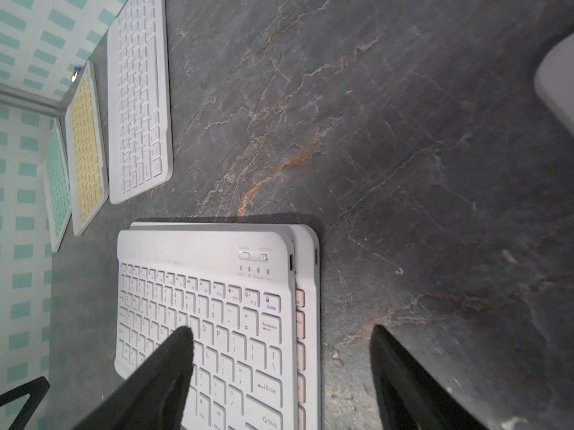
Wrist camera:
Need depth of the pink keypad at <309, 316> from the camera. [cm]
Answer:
About 14.7 cm from the camera.
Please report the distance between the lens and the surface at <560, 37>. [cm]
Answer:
About 9.1 cm.
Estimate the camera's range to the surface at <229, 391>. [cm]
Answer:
18.0 cm, roughly.
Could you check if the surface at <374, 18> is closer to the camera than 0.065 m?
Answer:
No
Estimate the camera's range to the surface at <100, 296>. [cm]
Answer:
Around 35.1 cm.
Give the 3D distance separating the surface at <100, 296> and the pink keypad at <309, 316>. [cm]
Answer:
35.7 cm or so.
